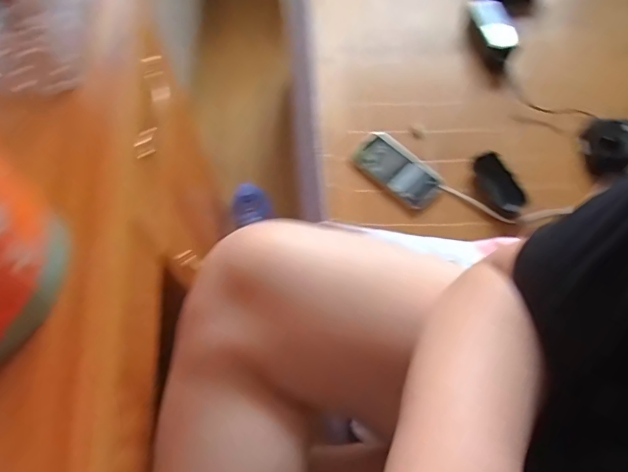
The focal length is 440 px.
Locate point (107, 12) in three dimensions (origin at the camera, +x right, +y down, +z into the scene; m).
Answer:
(-0.212, -0.228, 0.449)

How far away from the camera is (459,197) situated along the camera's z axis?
0.71m

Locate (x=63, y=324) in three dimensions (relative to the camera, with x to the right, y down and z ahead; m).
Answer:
(-0.160, 0.056, 0.281)

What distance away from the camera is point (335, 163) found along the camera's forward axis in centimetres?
72.4

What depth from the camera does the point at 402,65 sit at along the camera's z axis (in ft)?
2.60

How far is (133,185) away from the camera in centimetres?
42.3

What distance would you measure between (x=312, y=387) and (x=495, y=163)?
0.52 metres

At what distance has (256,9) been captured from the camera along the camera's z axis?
3.976ft

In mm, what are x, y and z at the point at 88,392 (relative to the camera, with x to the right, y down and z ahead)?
(-139, 97, 272)

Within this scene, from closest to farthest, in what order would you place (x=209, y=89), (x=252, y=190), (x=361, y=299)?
(x=361, y=299), (x=252, y=190), (x=209, y=89)

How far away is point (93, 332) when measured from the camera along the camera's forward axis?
294mm

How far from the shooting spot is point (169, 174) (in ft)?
1.77

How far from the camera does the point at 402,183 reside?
2.343ft

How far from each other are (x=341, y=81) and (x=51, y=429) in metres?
0.69

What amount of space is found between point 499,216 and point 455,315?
44.9cm

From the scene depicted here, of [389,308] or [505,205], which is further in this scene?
[505,205]

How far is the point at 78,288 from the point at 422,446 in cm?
23.8

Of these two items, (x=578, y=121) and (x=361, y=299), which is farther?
(x=578, y=121)

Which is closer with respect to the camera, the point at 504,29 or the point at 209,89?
the point at 504,29

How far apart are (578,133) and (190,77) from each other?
91.7 centimetres

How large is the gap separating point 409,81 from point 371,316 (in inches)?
21.92

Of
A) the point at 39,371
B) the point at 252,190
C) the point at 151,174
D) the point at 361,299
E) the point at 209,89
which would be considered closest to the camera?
the point at 39,371

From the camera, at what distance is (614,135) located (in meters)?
0.70
